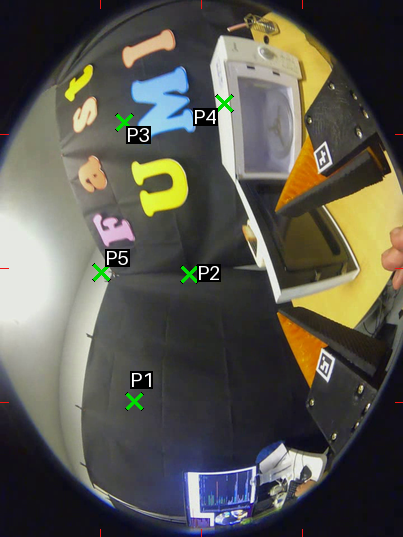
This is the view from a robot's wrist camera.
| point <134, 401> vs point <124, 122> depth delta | 0.172 m. |
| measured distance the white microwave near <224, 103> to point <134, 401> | 1.350 m. |
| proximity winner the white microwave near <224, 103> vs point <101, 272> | The white microwave near <224, 103>. |
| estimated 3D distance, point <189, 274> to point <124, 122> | 1.032 m. |
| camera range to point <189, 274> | 1.237 m. |
